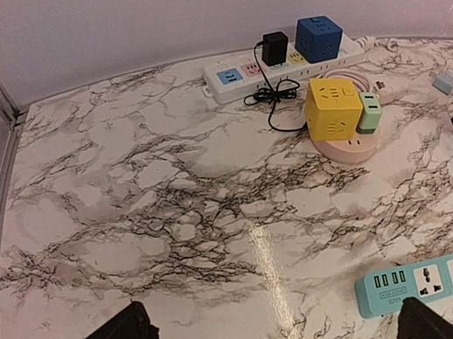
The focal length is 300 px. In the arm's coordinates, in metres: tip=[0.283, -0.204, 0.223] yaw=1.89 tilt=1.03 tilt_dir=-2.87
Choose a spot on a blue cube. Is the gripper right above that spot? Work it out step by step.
Blue cube: pixel (319, 35)
Spot straight below the gripper: (259, 338)
Offset right in the image: about 0.087 m
Offset up in the image: about 0.416 m
Image right, in the arm's axes = (cos(yaw), sin(yaw)) = (cos(1.89), sin(1.89)) = (-0.314, 0.949)
Image up, in the arm's axes = (-sin(yaw), cos(yaw)) = (-0.949, -0.314)
Move = offset right * image right + offset up * image up = 0.087 * (-0.314, 0.949) + 0.416 * (-0.949, -0.314) = (-0.422, -0.048) m
Goal = tip + move = (0.283, -0.204) + (-0.422, -0.048) = (-0.139, -0.252) m
Distance to move = sqrt((-0.422)^2 + (-0.048)^2) = 0.425 m
Lined up (within 0.02 m)? 0.425 >= 0.02, so no
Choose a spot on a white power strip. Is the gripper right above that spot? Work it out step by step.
White power strip: pixel (233, 78)
Spot straight below the gripper: (259, 338)
Offset right in the image: about -0.046 m
Offset up in the image: about 0.363 m
Image right, in the arm's axes = (cos(yaw), sin(yaw)) = (cos(1.89), sin(1.89)) = (-0.314, 0.949)
Image up, in the arm's axes = (-sin(yaw), cos(yaw)) = (-0.949, -0.314)
Move = offset right * image right + offset up * image up = -0.046 * (-0.314, 0.949) + 0.363 * (-0.949, -0.314) = (-0.330, -0.158) m
Goal = tip + move = (0.283, -0.204) + (-0.330, -0.158) = (-0.047, -0.362) m
Distance to move = sqrt((-0.330)^2 + (-0.158)^2) = 0.366 m
Lined up (within 0.02 m)? 0.366 >= 0.02, so no
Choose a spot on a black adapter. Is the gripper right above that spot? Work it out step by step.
Black adapter: pixel (275, 43)
Spot straight below the gripper: (259, 338)
Offset right in the image: about 0.016 m
Offset up in the image: about 0.401 m
Image right, in the arm's axes = (cos(yaw), sin(yaw)) = (cos(1.89), sin(1.89)) = (-0.314, 0.949)
Image up, in the arm's axes = (-sin(yaw), cos(yaw)) = (-0.949, -0.314)
Move = offset right * image right + offset up * image up = 0.016 * (-0.314, 0.949) + 0.401 * (-0.949, -0.314) = (-0.386, -0.111) m
Goal = tip + move = (0.283, -0.204) + (-0.386, -0.111) = (-0.103, -0.315) m
Distance to move = sqrt((-0.386)^2 + (-0.111)^2) = 0.402 m
Lined up (within 0.02 m)? 0.402 >= 0.02, so no
